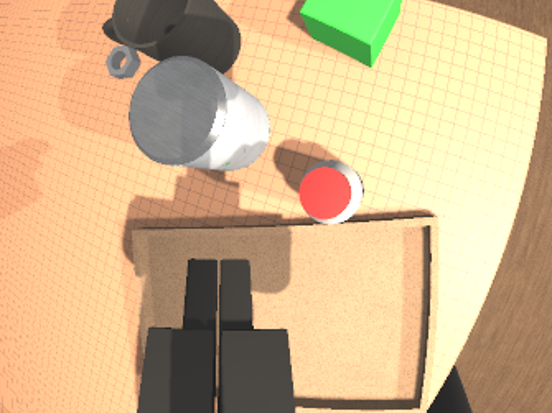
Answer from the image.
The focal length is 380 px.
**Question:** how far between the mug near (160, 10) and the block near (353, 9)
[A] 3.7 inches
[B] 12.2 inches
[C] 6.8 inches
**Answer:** C

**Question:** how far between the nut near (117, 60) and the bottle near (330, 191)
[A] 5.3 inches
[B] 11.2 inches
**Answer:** B

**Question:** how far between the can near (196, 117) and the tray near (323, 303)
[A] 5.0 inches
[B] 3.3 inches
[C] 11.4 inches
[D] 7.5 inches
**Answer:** D

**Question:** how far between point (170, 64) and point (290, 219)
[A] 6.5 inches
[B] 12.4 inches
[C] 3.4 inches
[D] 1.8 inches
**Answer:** A

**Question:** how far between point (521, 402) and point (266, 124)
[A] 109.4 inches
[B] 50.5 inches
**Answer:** B

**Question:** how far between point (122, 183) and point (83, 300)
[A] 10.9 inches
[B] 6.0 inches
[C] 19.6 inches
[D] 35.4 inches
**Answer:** B

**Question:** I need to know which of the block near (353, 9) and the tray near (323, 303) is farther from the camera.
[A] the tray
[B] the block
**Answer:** A

